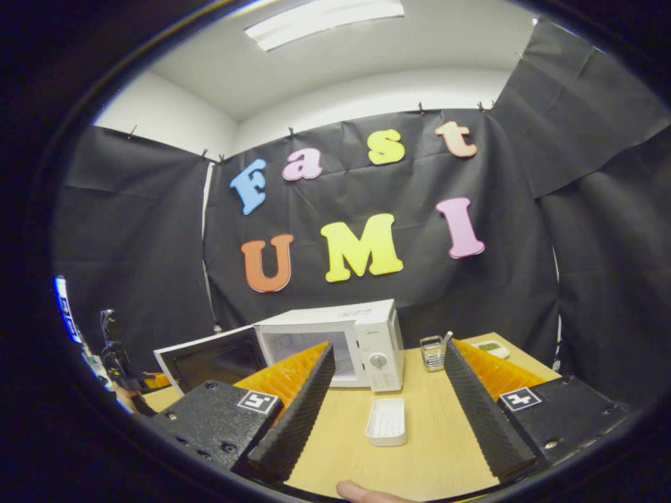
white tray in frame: 1
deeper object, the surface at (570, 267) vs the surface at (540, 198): The surface at (540, 198)
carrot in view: 0
